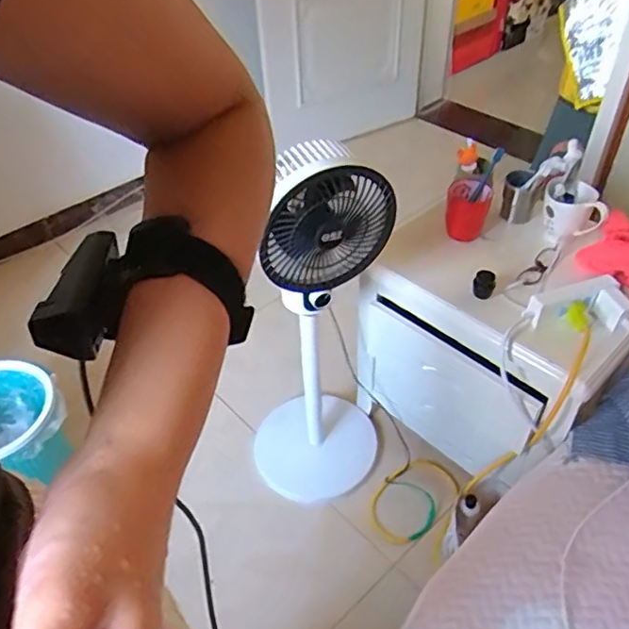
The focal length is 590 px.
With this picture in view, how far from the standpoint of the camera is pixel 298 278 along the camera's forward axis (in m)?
0.908

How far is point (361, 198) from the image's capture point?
848mm

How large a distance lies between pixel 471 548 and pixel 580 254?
0.534 metres

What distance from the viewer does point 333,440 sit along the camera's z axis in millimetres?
1345

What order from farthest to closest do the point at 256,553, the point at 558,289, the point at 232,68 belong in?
1. the point at 256,553
2. the point at 558,289
3. the point at 232,68

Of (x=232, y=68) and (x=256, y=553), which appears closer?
(x=232, y=68)

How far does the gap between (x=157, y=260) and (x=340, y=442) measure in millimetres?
1117

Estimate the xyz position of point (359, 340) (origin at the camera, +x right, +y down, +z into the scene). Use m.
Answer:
(0.095, 0.056, 1.225)

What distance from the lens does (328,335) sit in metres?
1.378

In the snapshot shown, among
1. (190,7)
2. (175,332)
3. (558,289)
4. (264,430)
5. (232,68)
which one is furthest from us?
(264,430)

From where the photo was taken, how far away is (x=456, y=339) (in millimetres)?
1024

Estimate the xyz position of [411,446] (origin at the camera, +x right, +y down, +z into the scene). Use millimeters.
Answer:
(217, 296, 1307)

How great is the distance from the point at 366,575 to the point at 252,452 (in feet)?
1.190

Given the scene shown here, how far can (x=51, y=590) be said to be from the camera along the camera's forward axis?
179 mm

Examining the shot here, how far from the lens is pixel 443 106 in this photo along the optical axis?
7.506 feet

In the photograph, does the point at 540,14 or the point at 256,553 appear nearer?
the point at 256,553

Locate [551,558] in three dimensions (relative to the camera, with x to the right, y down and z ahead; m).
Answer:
(0.323, 0.334, 0.795)

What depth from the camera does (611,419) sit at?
933mm

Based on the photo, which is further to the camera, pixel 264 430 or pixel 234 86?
pixel 264 430

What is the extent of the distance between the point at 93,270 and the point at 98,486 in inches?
5.76

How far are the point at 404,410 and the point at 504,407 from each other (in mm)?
294

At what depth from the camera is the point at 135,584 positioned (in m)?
0.191

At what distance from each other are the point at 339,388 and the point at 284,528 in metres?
0.356
